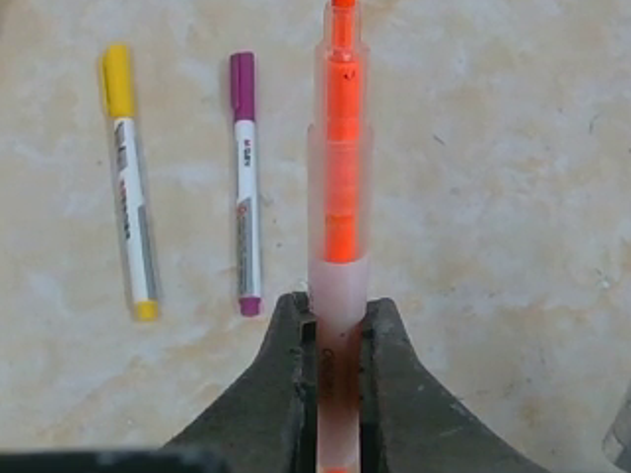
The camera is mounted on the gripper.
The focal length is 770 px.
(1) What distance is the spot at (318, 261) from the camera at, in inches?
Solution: 4.7
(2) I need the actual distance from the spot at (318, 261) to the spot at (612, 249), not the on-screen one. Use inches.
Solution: 13.7
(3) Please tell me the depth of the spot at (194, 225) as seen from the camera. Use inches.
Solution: 14.8
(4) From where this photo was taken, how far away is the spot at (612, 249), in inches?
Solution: 16.8
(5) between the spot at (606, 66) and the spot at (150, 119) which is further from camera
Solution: spot at (606, 66)
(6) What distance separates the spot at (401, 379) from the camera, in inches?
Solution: 4.0
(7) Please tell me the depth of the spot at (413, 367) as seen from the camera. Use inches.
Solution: 4.2
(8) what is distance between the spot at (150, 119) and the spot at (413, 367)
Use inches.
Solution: 12.2
